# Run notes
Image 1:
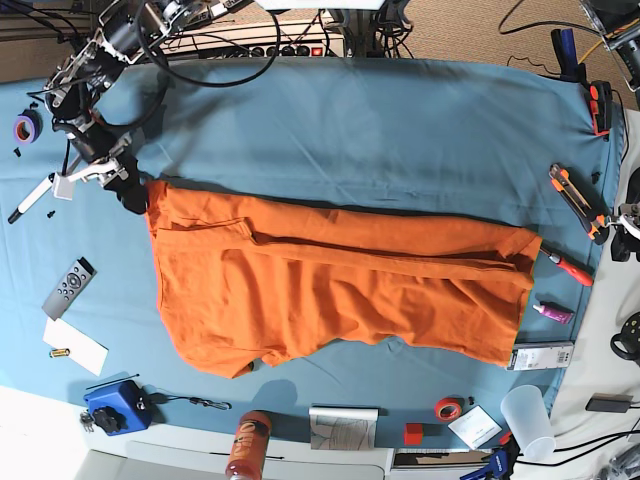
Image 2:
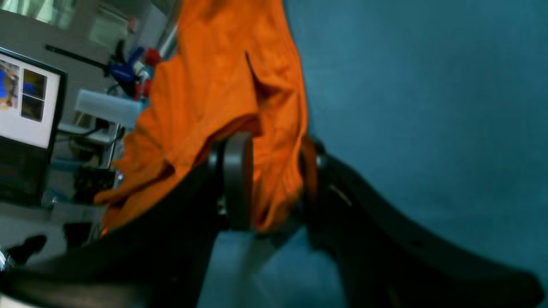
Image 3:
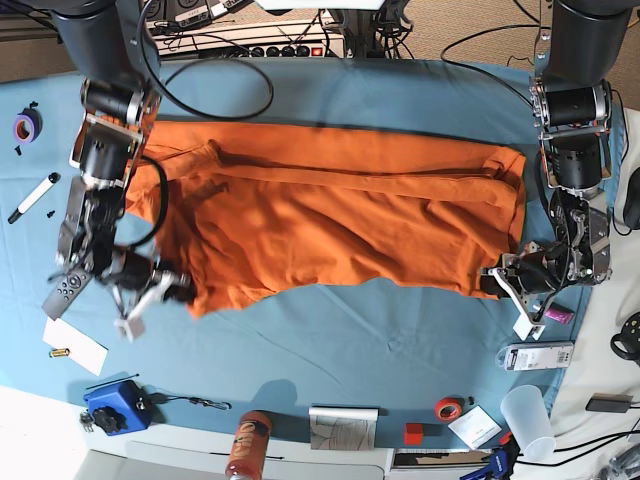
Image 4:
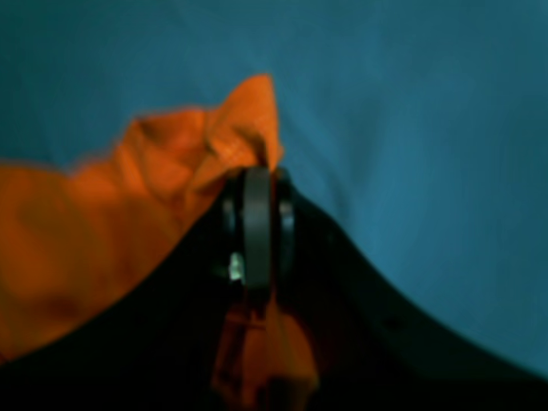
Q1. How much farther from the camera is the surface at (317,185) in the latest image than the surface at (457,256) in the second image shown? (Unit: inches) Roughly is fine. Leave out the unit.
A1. 4

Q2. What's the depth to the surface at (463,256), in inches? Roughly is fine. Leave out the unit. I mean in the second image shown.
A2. 2

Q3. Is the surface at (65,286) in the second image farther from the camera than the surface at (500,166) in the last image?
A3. no

